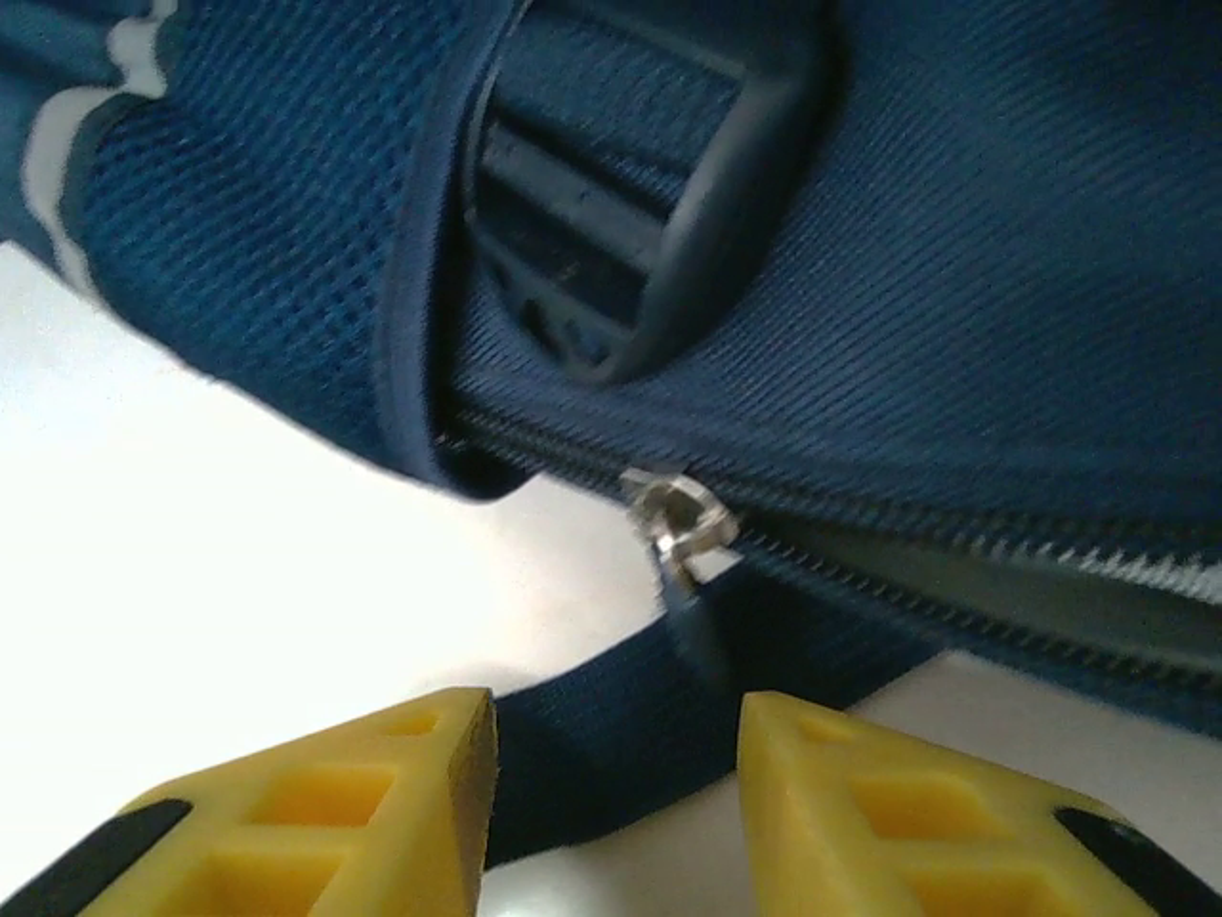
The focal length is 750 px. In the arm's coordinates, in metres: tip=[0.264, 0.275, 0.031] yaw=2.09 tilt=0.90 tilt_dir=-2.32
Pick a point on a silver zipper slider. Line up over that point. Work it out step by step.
Silver zipper slider: pixel (678, 520)
Where the gripper would land: (651, 730)
Error right in the picture ≈ 0.015 m
Error up in the picture ≈ 0.019 m
Picture right, in the arm's axes = (cos(yaw), sin(yaw)) = (cos(2.09), sin(2.09)) = (-0.496, 0.868)
Picture up, in the arm's axes = (-sin(yaw), cos(yaw)) = (-0.868, -0.496)
Move = error right × picture right + error up × picture up = 0.015 × (-0.496, 0.868) + 0.019 × (-0.868, -0.496) = (-0.024, 0.004) m
Goal = tip + move = (0.264, 0.275) + (-0.024, 0.004) = (0.240, 0.279) m
Distance to move = √((-0.024)² + 0.004²) = 0.024 m
Lined up already (within 0.02 m)? 0.024 ≥ 0.02, so no
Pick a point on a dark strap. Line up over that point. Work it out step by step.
Dark strap: pixel (611, 736)
Where the gripper would land: (651, 730)
Error right in the picture ≈ -0.006 m
Error up in the picture ≈ -0.001 m
Picture right, in the arm's axes = (cos(yaw), sin(yaw)) = (cos(2.09), sin(2.09)) = (-0.496, 0.868)
Picture up, in the arm's axes = (-sin(yaw), cos(yaw)) = (-0.868, -0.496)
Move = error right × picture right + error up × picture up = -0.006 × (-0.496, 0.868) + (-0.001) × (-0.868, -0.496) = (0.004, -0.005) m
Goal = tip + move = (0.264, 0.275) + (0.004, -0.005) = (0.268, 0.270) m
Distance to move = √(0.004² + (-0.005)²) = 0.006 m
Lined up already (within 0.02 m)? 0.006 < 0.02, so yes
